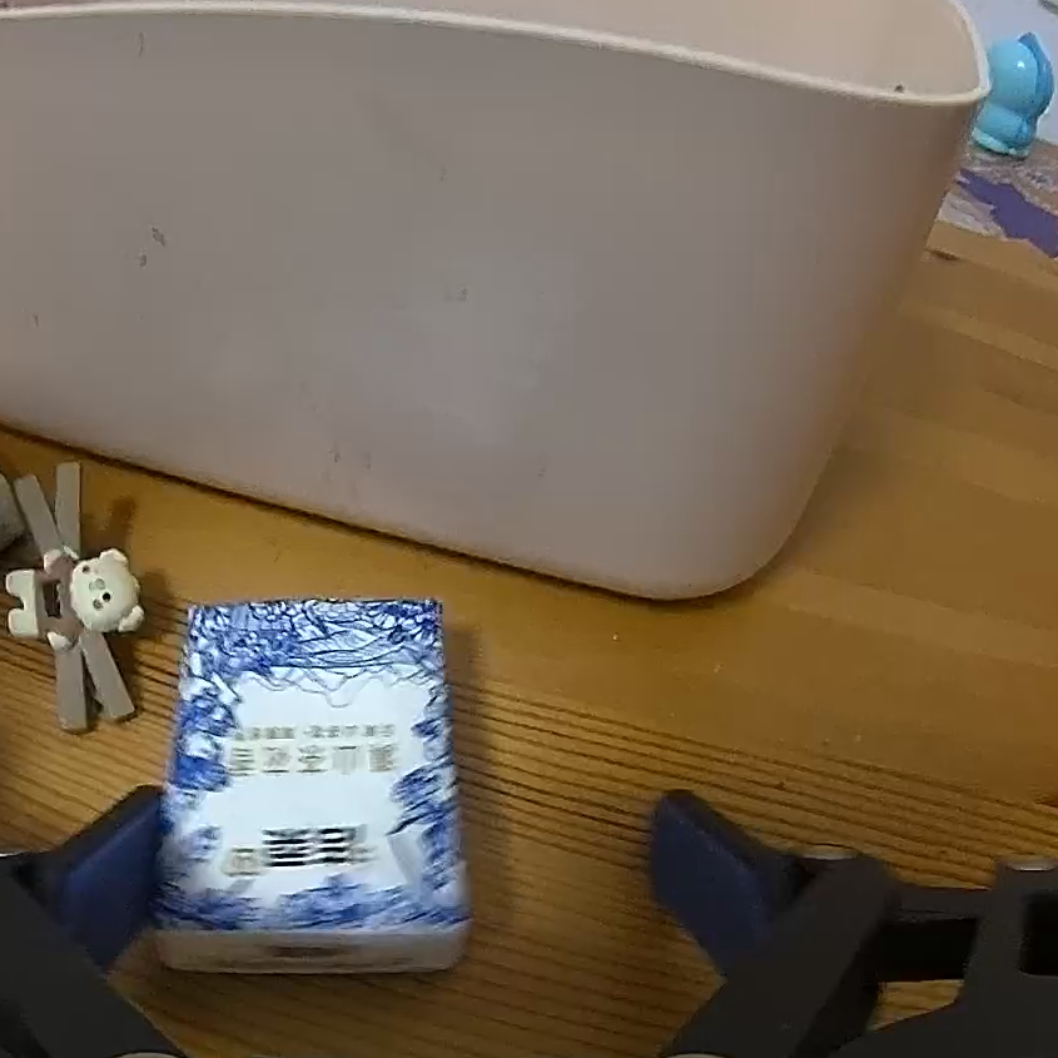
Q: Would light from a torch held at the blue figurine have to travel left or right across the picture to reach the blue-and-white floral tissue pack?
1: right 2: left
A: 2: left
Q: Someone says the blue-and-white floral tissue pack is farther from the camera than the blue figurine. Are they right?
1: no 2: yes
A: 1: no
Q: Interpolating halfway from the blue figurine toward the blue-and-white floral tissue pack, is the new point to the right or left of where you started?
1: right 2: left
A: 2: left
